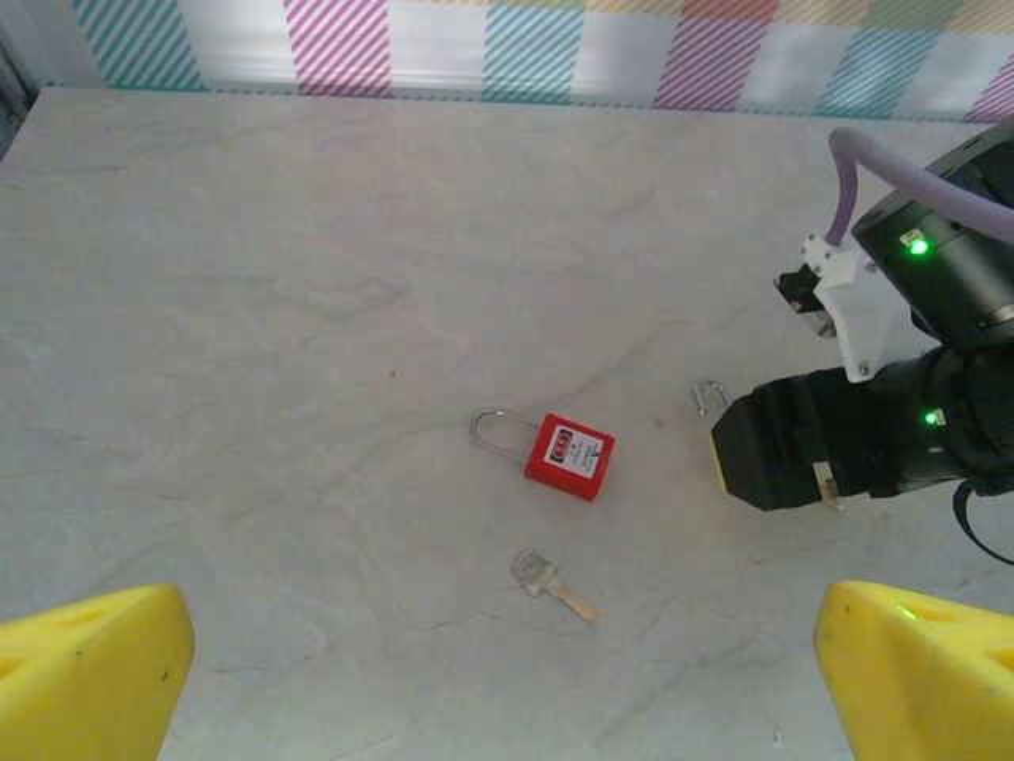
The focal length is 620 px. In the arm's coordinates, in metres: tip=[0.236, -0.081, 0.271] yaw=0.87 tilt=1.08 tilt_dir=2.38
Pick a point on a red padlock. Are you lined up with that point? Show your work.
Red padlock: pixel (571, 457)
Spot straight below the gripper: (441, 759)
Gap right in the image: about 0.069 m
Gap up in the image: about 0.154 m
Image right, in the arm's axes = (cos(yaw), sin(yaw)) = (cos(0.87), sin(0.87)) = (0.645, 0.764)
Image up, in the arm's axes = (-sin(yaw), cos(yaw)) = (-0.764, 0.645)
Move = gap right * image right + gap up * image up = 0.069 * (0.645, 0.764) + 0.154 * (-0.764, 0.645) = (-0.073, 0.152) m
Goal = tip + move = (0.236, -0.081) + (-0.073, 0.152) = (0.163, 0.071) m
Distance to move = sqrt((-0.073)^2 + 0.152^2) = 0.169 m
Lined up (within 0.02 m)? 0.169 >= 0.02, so no
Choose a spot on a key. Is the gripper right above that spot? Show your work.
Key: pixel (553, 582)
Spot straight below the gripper: (441, 759)
Gap right in the image: about 0.058 m
Gap up in the image: about 0.086 m
Image right, in the arm's axes = (cos(yaw), sin(yaw)) = (cos(0.87), sin(0.87)) = (0.645, 0.764)
Image up, in the arm's axes = (-sin(yaw), cos(yaw)) = (-0.764, 0.645)
Move = gap right * image right + gap up * image up = 0.058 * (0.645, 0.764) + 0.086 * (-0.764, 0.645) = (-0.028, 0.100) m
Goal = tip + move = (0.236, -0.081) + (-0.028, 0.100) = (0.208, 0.019) m
Distance to move = sqrt((-0.028)^2 + 0.100^2) = 0.104 m
Lined up (within 0.02 m)? 0.104 >= 0.02, so no
